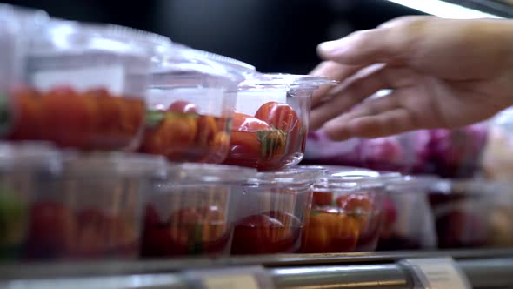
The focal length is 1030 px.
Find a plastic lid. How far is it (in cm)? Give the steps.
Pixel: (83, 39)
Endpoints: (34, 36), (147, 46)
Apparent size = sqrt((147 - 34)^2 + (46 - 36)^2) = 113 px
True size ≈ 10.5 cm
Distance from the camera = focal length * true size / apparent size = 1030 * 10.5 / 113 = 95.7 cm
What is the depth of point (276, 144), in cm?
118.4
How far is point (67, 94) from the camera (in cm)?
92.2
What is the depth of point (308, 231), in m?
1.24
